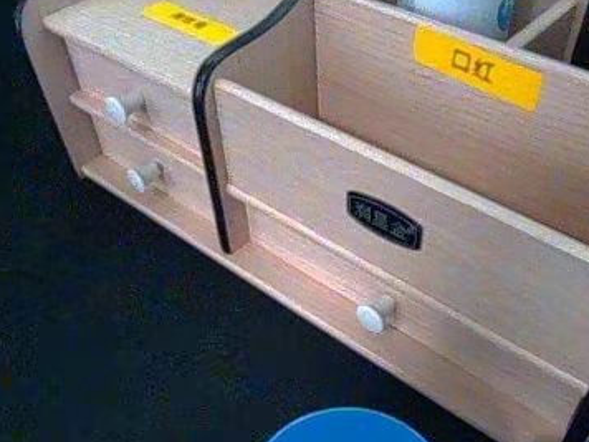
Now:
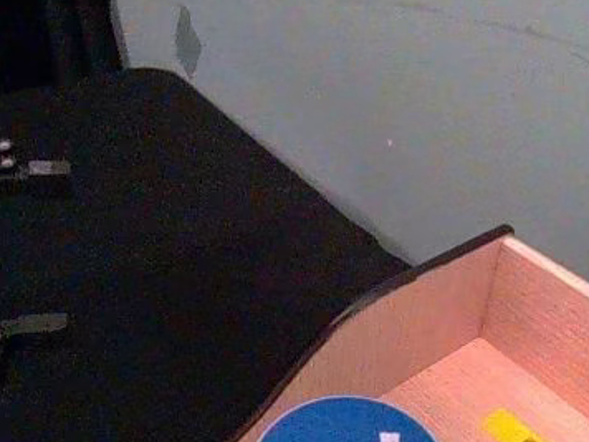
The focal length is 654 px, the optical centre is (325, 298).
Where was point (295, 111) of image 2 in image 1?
out of view
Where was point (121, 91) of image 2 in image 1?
out of view
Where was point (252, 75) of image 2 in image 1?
out of view
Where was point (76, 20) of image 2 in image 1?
out of view
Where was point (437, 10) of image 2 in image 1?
out of view
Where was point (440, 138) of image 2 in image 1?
out of view
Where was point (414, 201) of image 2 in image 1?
out of view
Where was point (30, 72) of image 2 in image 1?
out of view
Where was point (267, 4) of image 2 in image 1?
out of view
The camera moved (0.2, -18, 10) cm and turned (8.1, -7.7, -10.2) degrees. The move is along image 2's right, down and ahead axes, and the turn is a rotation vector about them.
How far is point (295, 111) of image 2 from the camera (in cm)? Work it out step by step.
Match in image 1: out of view, so can't triangulate
Depth by eye ≈ 53.6 cm
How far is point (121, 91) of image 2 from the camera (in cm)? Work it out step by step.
Match in image 1: out of view, so can't triangulate
Depth by eye ≈ 68.8 cm
